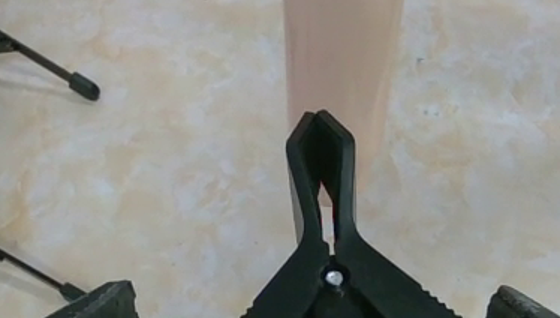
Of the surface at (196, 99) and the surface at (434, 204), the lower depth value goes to the surface at (434, 204).
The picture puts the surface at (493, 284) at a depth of 36.6 centimeters.
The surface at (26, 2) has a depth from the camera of 55.5 centimeters.
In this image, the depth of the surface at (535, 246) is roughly 37.9 centimeters.
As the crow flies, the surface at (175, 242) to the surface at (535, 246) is 21.9 centimeters.
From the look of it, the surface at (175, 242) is 40.2 centimeters from the camera.
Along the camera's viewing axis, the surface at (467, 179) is 41.2 centimeters out.
